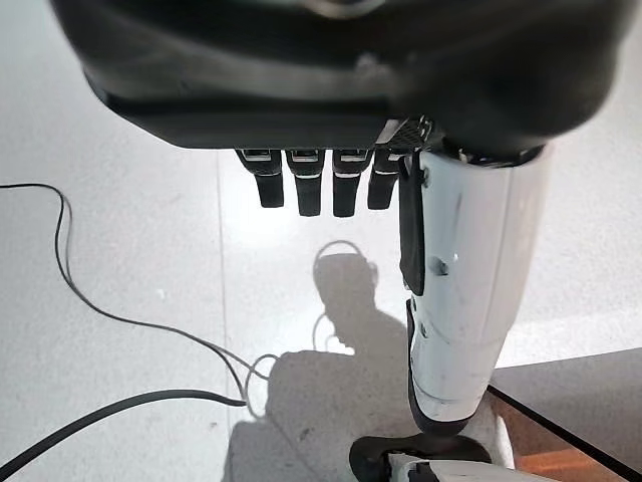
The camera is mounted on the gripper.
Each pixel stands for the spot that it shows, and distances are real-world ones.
Query: What is the direct line distance between pixel 547,271 and pixel 583,298?
Result: 64 mm
Query: Work out how far pixel 58,414 is from the camera's viewpoint.
Result: 498 mm
Query: Need depth of pixel 576,262 from the camera.
Result: 522 mm
Query: Is it the case that pixel 246,453 lies farther from the camera than pixel 323,184? Return a boolean.
Result: False
Query: Pixel 246,453 to pixel 255,286, how far?
Result: 236 mm
Query: Estimate the camera's range to pixel 255,286.
Result: 535 mm
Query: How far apart, point to point, are pixel 58,414 and pixel 323,184?
Result: 552 mm
